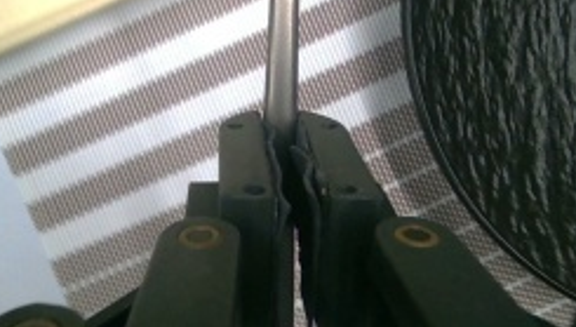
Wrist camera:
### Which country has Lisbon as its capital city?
Portugal

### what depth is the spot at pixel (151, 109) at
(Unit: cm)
18.3

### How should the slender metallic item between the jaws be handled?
It should be held firmly and moved slowly so that it does not slip or rotate.

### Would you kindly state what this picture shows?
The picture shows a dark gripper with a thin metallic rod between its jaws, above a striped woven surface and beside a black, textured, rounded object.

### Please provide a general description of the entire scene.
A dark gripper extends into the view from the bottom, with a slender metallic rod between its jaws. Beneath it lies a woven surface with brown and white stripes. A black, rounded object with a glossy, rough-textured surface occupies the right side.

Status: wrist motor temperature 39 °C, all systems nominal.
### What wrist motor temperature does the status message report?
39 °C

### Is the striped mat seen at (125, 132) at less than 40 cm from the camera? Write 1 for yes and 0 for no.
1

